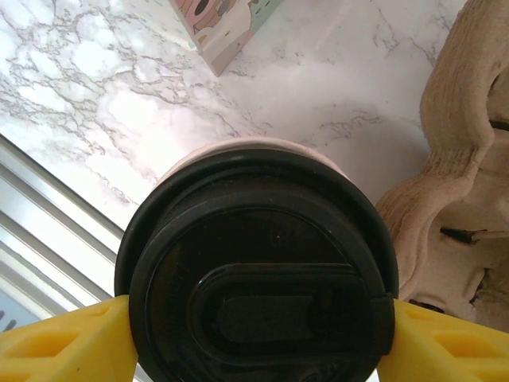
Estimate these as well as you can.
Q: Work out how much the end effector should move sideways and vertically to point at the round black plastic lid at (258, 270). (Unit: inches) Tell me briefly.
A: Just 0.0 inches to the right and 0.8 inches up.
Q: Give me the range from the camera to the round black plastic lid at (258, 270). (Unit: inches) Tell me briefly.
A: Roughly 3.2 inches.
